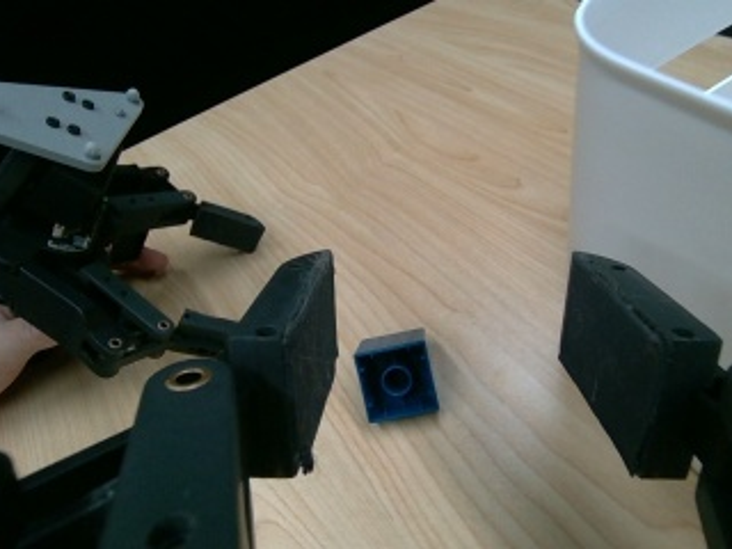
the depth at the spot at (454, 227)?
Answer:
Close to 296 mm.
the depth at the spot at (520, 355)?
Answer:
Close to 229 mm.
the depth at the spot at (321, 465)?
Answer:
Close to 219 mm.
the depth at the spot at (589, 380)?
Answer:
Close to 93 mm.
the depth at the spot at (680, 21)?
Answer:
Close to 156 mm.
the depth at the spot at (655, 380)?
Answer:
Close to 72 mm.
